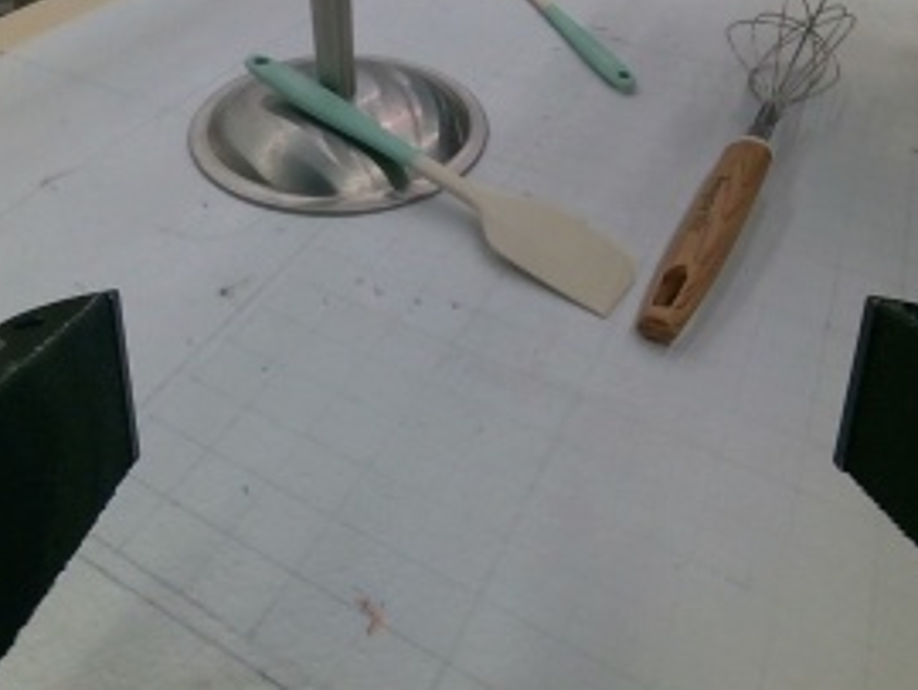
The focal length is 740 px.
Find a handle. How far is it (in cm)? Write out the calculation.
Pixel: (715, 222)
Edge pixels: (682, 226), (730, 253)
Size in pixels = √((730 − 682)² + (253 − 226)²) = 55 px
Actual size ≈ 2.0 cm
Depth = focal length × actual size ÷ size in pixels = 740 × 2.0 ÷ 55 = 26.9 cm
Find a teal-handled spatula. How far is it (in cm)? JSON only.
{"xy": [545, 239], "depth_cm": 30.4}
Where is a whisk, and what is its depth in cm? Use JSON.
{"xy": [783, 42], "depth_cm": 46.1}
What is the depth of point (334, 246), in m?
0.306
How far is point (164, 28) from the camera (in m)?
0.456
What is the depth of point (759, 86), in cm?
41.7
